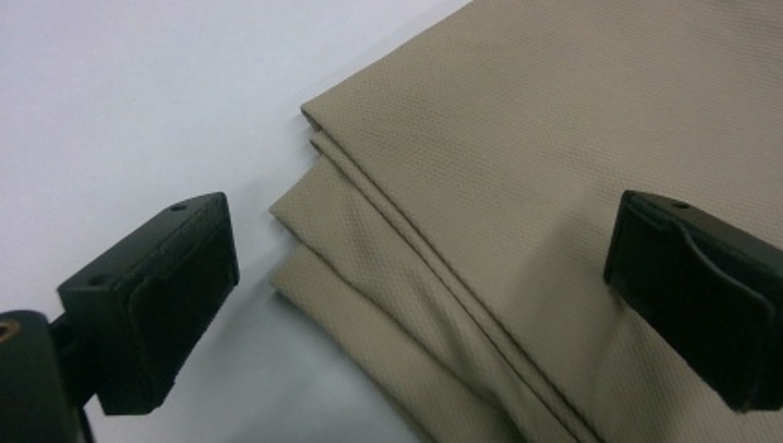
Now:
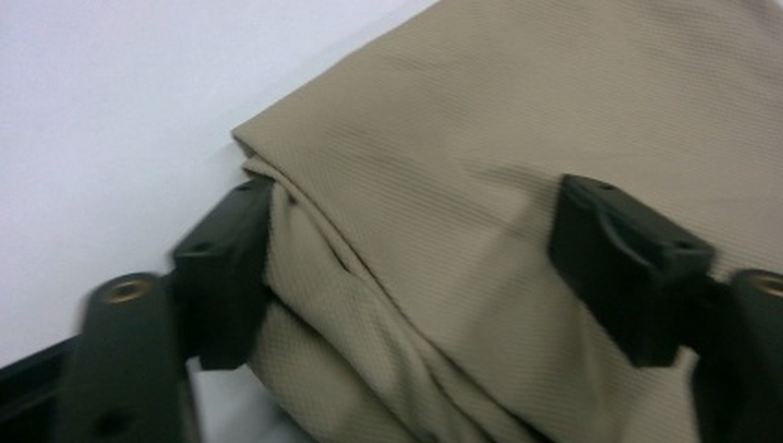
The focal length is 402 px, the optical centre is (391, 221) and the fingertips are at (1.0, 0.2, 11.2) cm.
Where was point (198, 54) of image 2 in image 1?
[244, 36]
